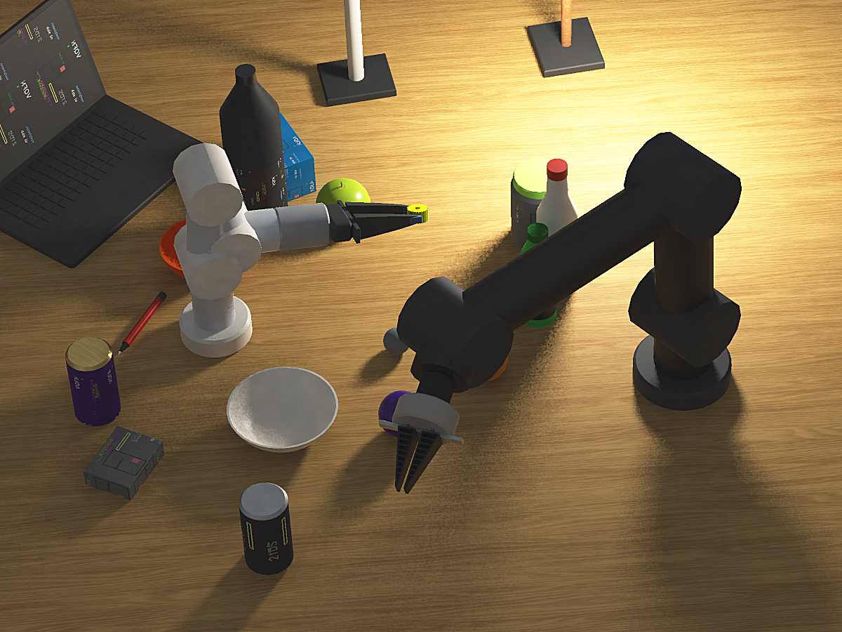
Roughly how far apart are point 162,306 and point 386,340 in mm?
352

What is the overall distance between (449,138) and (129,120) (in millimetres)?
505

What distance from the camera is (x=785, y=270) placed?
14.093 ft

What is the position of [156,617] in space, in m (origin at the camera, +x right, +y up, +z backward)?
(-0.353, -0.402, -3.872)

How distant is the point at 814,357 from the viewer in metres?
4.169

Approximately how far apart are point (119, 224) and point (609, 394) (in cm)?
81.2

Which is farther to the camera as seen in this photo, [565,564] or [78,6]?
[78,6]

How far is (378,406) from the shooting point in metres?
4.130

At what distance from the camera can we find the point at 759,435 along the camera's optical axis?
4067 millimetres

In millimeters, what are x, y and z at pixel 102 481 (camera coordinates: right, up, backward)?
(-441, -229, -4018)

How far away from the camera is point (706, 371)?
4.107 metres

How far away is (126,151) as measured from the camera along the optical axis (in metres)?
4.511

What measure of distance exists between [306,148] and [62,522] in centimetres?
75.3

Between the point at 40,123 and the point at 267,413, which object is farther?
the point at 40,123

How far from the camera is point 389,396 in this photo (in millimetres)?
4058

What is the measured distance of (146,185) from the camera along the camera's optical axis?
4454mm

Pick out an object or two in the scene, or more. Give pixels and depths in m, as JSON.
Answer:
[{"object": "laptop", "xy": [71, 142], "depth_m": 4.530}, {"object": "marker", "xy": [142, 321], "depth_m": 4.249}]

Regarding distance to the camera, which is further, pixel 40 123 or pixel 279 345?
pixel 40 123
